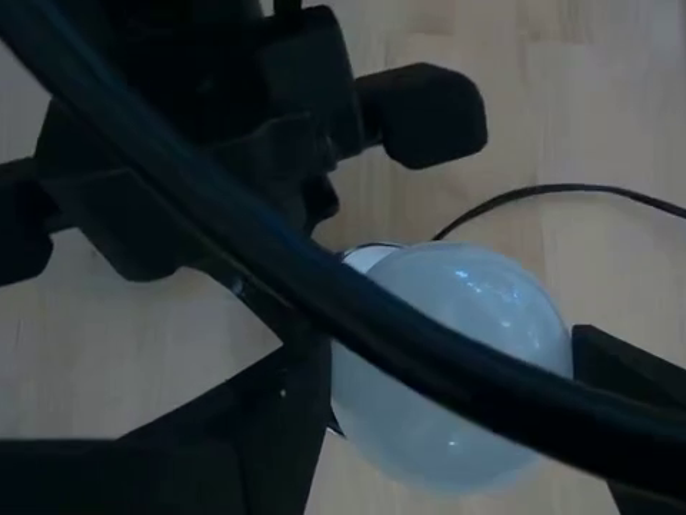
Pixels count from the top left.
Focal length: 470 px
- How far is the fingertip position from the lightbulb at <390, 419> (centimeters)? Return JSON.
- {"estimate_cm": 2.3}
